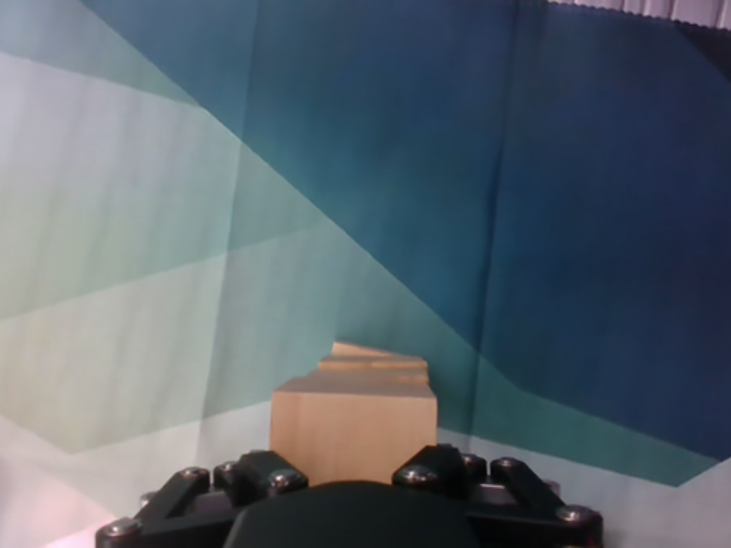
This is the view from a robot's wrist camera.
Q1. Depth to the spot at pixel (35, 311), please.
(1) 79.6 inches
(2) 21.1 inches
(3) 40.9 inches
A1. (2)

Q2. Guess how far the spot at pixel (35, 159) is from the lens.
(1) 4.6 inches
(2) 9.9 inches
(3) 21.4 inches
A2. (3)

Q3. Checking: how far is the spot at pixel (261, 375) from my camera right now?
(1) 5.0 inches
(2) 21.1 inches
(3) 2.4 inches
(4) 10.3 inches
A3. (2)

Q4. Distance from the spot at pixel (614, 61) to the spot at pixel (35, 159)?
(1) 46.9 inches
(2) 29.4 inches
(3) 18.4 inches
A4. (3)

